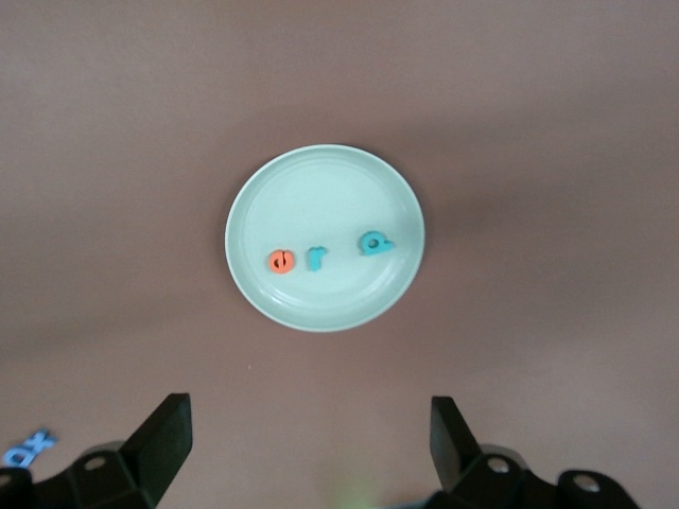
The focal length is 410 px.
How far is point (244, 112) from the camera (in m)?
0.378
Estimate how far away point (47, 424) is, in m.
0.485
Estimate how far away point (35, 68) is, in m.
0.345
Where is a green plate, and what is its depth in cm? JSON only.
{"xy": [331, 198], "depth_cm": 41.5}
